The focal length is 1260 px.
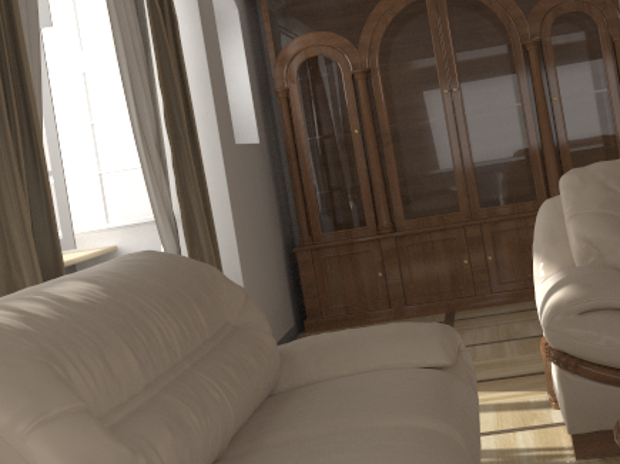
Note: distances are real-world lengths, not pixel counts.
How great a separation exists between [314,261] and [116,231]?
5.52ft

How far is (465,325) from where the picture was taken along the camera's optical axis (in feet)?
24.2

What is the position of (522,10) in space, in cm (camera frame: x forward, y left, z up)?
(788, -133, 139)

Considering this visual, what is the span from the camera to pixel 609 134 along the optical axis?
7861 millimetres

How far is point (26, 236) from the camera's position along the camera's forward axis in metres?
3.79

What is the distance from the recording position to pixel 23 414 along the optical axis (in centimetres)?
205

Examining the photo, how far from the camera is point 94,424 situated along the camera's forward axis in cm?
214

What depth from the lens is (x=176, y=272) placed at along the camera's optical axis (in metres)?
3.37

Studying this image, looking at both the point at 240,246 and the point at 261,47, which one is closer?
the point at 240,246

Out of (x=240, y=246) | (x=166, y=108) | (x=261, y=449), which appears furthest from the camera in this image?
(x=240, y=246)

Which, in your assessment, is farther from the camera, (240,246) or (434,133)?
(434,133)

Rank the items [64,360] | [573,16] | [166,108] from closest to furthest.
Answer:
1. [64,360]
2. [166,108]
3. [573,16]

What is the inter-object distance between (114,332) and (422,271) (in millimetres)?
5570

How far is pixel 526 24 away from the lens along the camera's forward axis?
7.87 meters

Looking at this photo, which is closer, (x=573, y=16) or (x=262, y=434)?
(x=262, y=434)

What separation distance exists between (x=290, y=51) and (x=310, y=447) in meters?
5.61

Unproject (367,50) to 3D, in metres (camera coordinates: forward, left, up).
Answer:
(8.01, -0.36, 1.16)

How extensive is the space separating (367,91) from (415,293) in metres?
1.32

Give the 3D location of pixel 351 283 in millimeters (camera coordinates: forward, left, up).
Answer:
(8106, -263, -329)

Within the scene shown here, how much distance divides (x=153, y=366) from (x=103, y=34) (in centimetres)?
436

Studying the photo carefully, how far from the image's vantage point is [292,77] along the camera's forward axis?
8.09 meters

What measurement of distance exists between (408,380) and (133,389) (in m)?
0.97

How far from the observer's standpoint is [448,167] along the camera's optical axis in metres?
8.00
